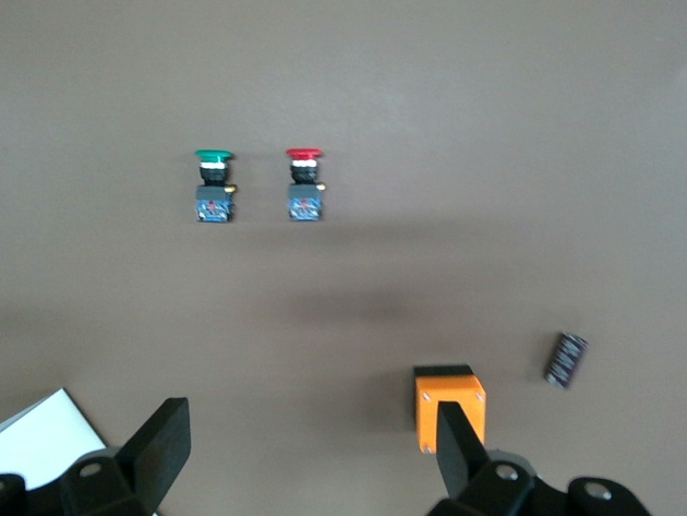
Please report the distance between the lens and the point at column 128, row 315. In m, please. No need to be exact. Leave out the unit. 0.53
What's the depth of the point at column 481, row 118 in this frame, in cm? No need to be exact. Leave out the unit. 46
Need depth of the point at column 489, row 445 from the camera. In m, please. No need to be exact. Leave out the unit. 0.55
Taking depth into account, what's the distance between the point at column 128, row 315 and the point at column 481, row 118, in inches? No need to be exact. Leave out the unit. 19
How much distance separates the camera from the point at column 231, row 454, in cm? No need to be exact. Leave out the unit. 57
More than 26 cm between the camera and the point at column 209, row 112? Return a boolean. true
